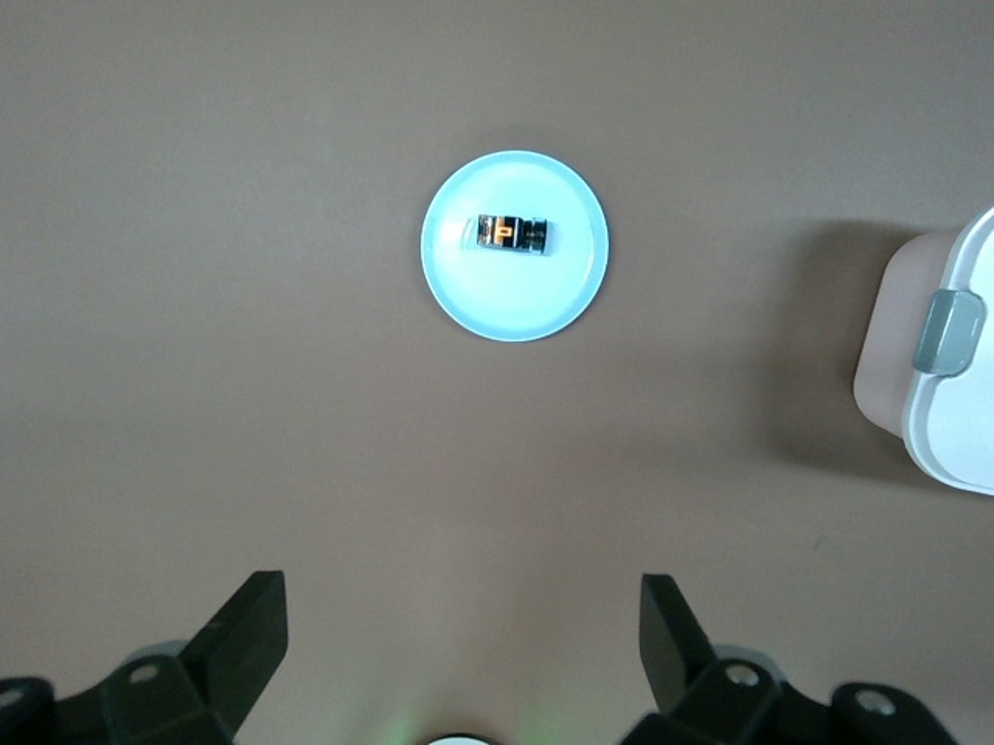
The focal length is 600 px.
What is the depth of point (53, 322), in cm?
64.7
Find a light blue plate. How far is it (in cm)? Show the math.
Pixel: (508, 295)
Endpoints: (514, 151), (514, 340)
Size in the image = 340 − 151 = 189 px
Actual size ≈ 18.5 cm
Depth = focal length × actual size / size in the image = 600 × 18.5 / 189 = 58.7 cm
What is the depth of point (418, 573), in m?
0.677
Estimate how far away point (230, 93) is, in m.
0.599
